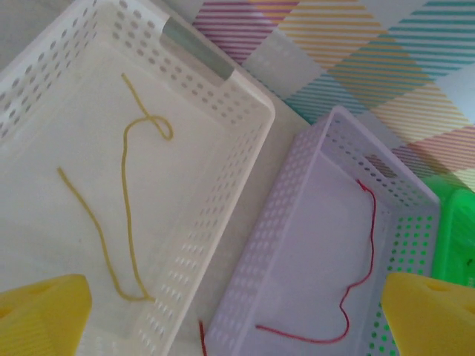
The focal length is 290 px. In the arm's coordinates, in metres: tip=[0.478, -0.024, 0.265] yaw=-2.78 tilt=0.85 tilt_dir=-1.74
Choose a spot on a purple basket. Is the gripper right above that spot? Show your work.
Purple basket: pixel (297, 170)
Spot straight below the gripper: (116, 265)
Gap right in the picture ≈ 0.192 m
Gap up in the picture ≈ 0.109 m
Picture right, in the arm's axes = (cos(yaw), sin(yaw)) = (cos(-2.78), sin(-2.78)) = (-0.935, -0.354)
Picture up, in the arm's axes = (-sin(yaw), cos(yaw)) = (0.354, -0.935)
Move = gap right · picture right + gap up · picture up = 0.192 · (-0.935, -0.354) + 0.109 · (0.354, -0.935) = (-0.141, -0.170) m
Target = tip + move = (0.478, -0.024) + (-0.141, -0.170) = (0.337, -0.194) m
Length of the move = √((-0.141)² + (-0.170)²) = 0.221 m
Lined up (within 0.02 m)? 0.221 ≥ 0.02, so no
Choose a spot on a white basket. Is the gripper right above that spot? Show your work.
White basket: pixel (251, 104)
Spot straight below the gripper: (116, 265)
Gap right in the picture ≈ 0.115 m
Gap up in the picture ≈ 0.171 m
Picture right, in the arm's axes = (cos(yaw), sin(yaw)) = (cos(-2.78), sin(-2.78)) = (-0.935, -0.354)
Picture up, in the arm's axes = (-sin(yaw), cos(yaw)) = (0.354, -0.935)
Move = gap right · picture right + gap up · picture up = 0.115 · (-0.935, -0.354) + 0.171 · (0.354, -0.935) = (-0.047, -0.201) m
Target = tip + move = (0.478, -0.024) + (-0.047, -0.201) = (0.431, -0.225) m
Length of the move = √((-0.047)² + (-0.201)²) = 0.206 m
Lined up (within 0.02 m)? 0.206 ≥ 0.02, so no
